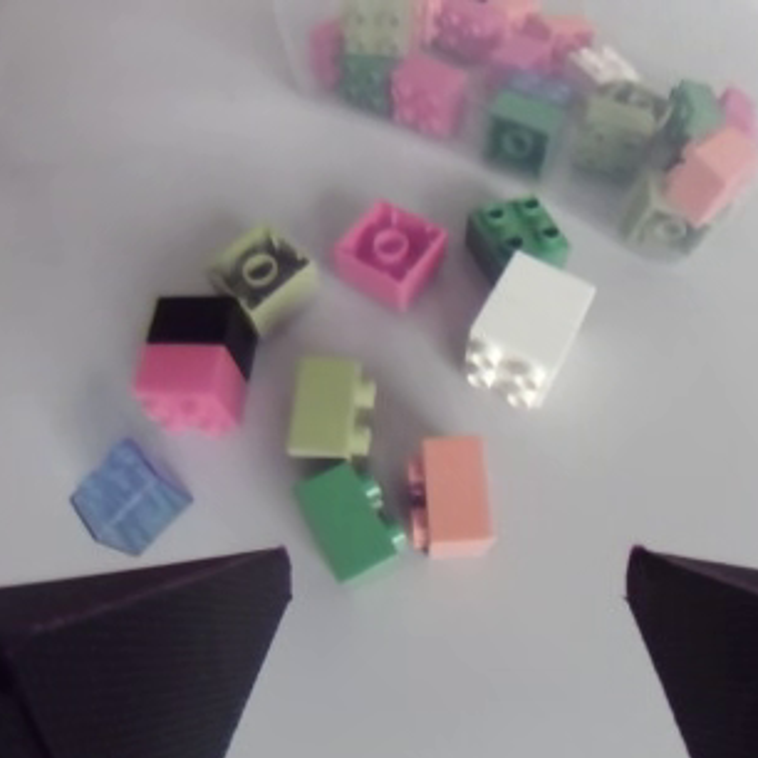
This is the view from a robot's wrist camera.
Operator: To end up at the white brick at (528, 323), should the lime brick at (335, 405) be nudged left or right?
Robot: Right.
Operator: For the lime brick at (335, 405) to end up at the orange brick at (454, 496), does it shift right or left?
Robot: Right.
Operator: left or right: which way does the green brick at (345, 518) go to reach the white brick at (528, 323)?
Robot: Right.
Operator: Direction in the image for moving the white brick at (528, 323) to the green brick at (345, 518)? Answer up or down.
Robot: Down.
